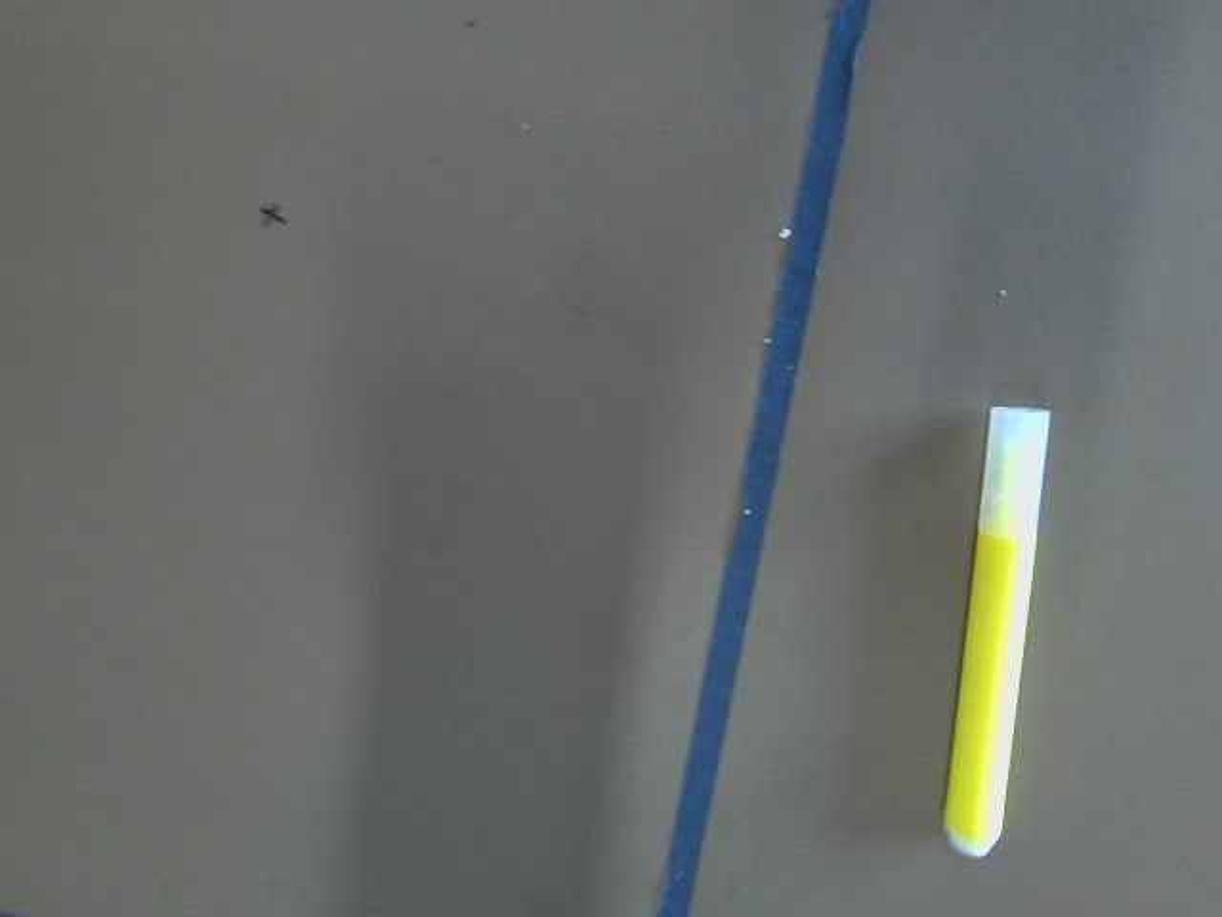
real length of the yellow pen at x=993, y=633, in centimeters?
It comes to about 13.3 cm.

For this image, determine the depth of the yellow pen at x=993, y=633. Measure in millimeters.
Its depth is about 256 mm.

